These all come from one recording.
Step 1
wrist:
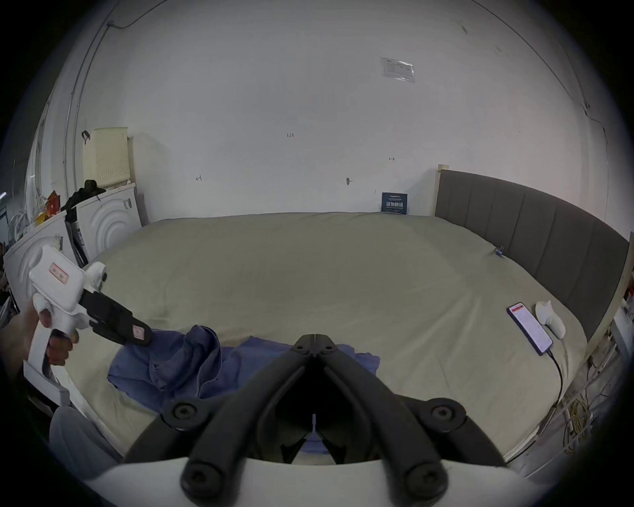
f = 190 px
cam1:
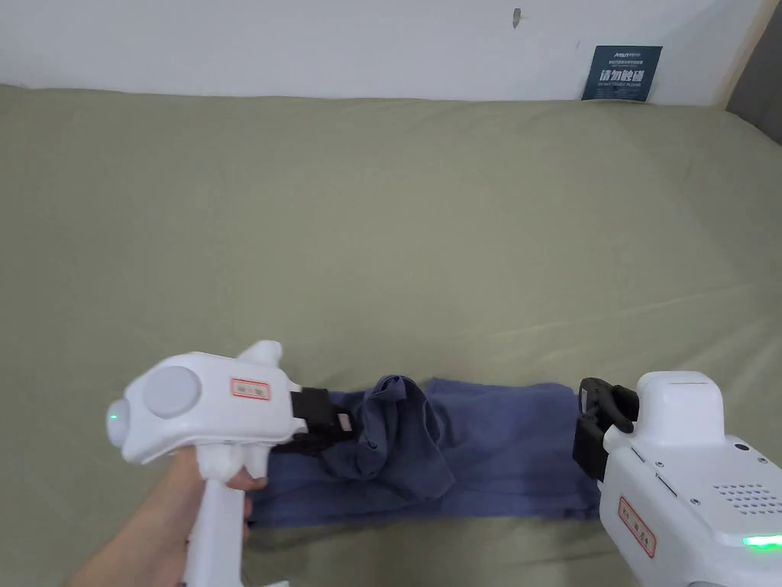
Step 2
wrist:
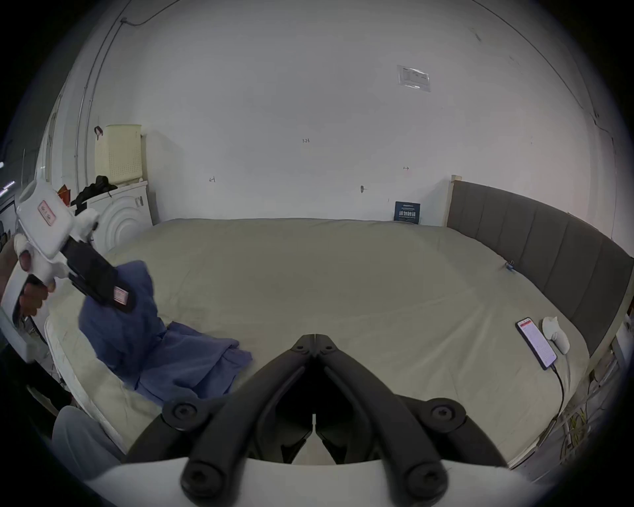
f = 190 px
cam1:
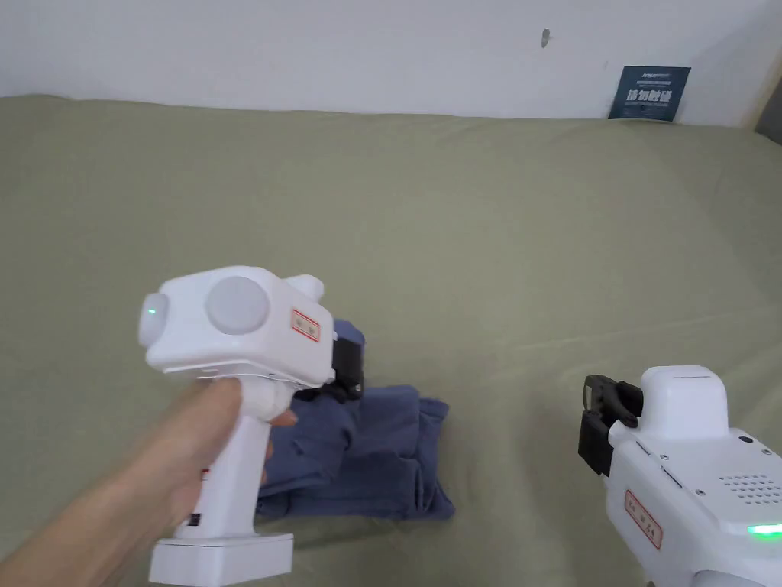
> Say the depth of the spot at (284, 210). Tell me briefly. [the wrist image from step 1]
Maybe 1.142 meters.
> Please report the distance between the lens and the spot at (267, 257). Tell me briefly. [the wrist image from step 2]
About 0.600 meters.
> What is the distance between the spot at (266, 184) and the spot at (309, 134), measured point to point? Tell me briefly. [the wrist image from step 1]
0.399 meters
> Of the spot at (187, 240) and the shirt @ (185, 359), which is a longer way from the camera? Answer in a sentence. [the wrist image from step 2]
The spot at (187, 240) sits farther back.
